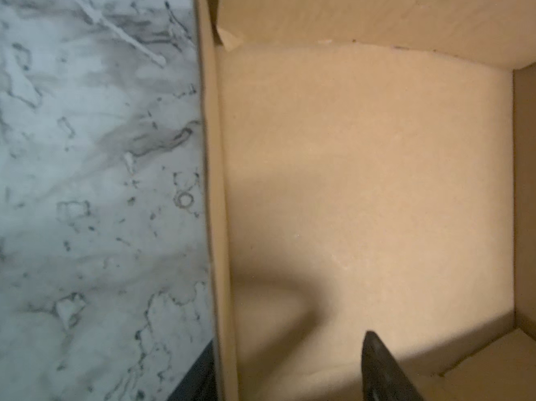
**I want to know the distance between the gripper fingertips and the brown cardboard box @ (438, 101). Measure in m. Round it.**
It's 0.12 metres.

